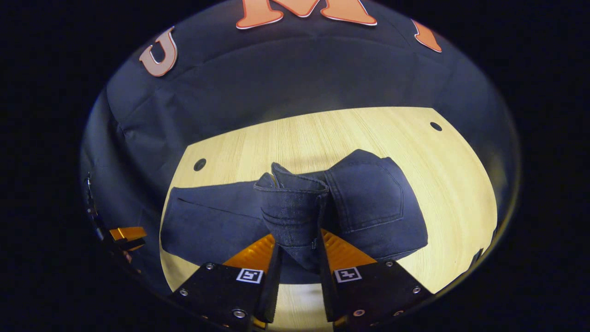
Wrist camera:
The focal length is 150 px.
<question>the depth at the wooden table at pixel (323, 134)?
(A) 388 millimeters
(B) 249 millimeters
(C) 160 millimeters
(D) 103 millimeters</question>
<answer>(A) 388 millimeters</answer>
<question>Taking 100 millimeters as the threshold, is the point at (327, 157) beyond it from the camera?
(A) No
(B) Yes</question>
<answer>(B) Yes</answer>
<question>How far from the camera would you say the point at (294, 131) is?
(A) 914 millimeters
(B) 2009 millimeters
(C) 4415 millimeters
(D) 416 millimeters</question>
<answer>(D) 416 millimeters</answer>
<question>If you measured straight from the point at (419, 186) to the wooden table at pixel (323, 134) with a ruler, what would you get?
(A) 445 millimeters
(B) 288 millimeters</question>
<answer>(B) 288 millimeters</answer>
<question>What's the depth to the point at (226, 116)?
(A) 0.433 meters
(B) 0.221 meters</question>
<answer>(A) 0.433 meters</answer>
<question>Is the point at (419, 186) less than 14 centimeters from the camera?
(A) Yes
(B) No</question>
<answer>(B) No</answer>
